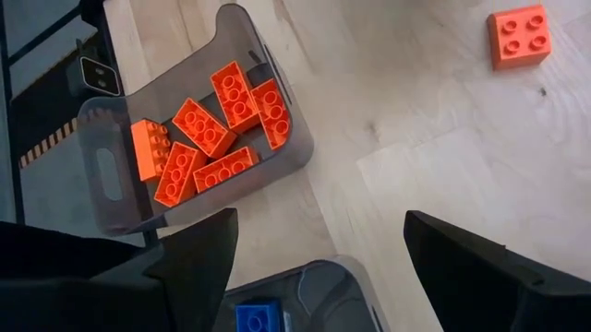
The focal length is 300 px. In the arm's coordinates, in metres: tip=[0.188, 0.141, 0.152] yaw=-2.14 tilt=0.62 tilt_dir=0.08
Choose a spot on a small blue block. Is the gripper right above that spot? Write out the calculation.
Small blue block: pixel (257, 316)
Going straight down, the gripper lands at: (383, 211)
Error right in the picture ≈ -0.102 m
Error up in the picture ≈ -0.090 m
Picture right, in the arm's axes = (cos(yaw), sin(yaw)) = (cos(-2.14), sin(-2.14)) = (-0.539, -0.842)
Picture up, in the arm's axes = (-sin(yaw), cos(yaw)) = (0.842, -0.539)
Move = error right × picture right + error up × picture up = -0.102 × (-0.539, -0.842) + (-0.090) × (0.842, -0.539) = (-0.021, 0.134) m
Target = tip + move = (0.188, 0.141) + (-0.021, 0.134) = (0.167, 0.275) m
Distance to move = √((-0.021)² + 0.134²) = 0.136 m
Lined up (within 0.02 m)? 0.136 ≥ 0.02, so no
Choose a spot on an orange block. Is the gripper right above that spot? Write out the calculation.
Orange block: pixel (518, 26)
Going straight down, the gripper lands at: (383, 211)
Error right in the picture ≈ 0.104 m
Error up in the picture ≈ 0.139 m
Picture right, in the arm's axes = (cos(yaw), sin(yaw)) = (cos(-2.14), sin(-2.14)) = (-0.539, -0.842)
Picture up, in the arm's axes = (-sin(yaw), cos(yaw)) = (0.842, -0.539)
Move = error right × picture right + error up × picture up = 0.104 × (-0.539, -0.842) + 0.139 × (0.842, -0.539) = (0.061, -0.162) m
Target = tip + move = (0.188, 0.141) + (0.061, -0.162) = (0.249, -0.021) m
Distance to move = √(0.061² + (-0.162)²) = 0.173 m
Lined up (within 0.02 m)? 0.173 ≥ 0.02, so no
